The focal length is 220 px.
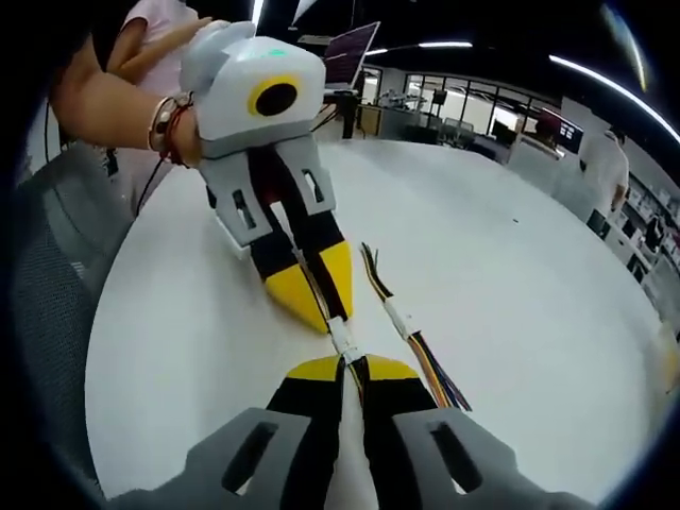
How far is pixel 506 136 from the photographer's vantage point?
312.5 centimetres

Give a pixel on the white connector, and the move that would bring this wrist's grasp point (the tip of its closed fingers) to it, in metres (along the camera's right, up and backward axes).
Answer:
(342, 340), offset (-0.014, 0.003, -0.009)

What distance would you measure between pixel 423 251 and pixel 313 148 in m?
0.144

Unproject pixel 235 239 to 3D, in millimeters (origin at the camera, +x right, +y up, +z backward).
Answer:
(-64, 11, -118)

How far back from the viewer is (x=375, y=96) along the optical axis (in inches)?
181.38

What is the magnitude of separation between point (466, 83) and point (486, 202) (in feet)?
19.036

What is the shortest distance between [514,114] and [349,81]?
527.0cm

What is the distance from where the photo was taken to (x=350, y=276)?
0.146 meters

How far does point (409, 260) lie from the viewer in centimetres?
20.6

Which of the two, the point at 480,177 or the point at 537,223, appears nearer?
the point at 537,223

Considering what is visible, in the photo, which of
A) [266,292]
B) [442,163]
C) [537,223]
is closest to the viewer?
[266,292]

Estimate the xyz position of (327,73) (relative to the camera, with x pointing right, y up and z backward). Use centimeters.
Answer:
(-6.5, 62.2, -56.6)

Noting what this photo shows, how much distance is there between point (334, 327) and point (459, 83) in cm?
613.0

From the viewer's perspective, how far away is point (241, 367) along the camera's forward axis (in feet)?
0.378

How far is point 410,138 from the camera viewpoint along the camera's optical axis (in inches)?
150.59

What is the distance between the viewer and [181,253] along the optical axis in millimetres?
184

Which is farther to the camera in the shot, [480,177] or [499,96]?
[499,96]

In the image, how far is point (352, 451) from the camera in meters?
0.085
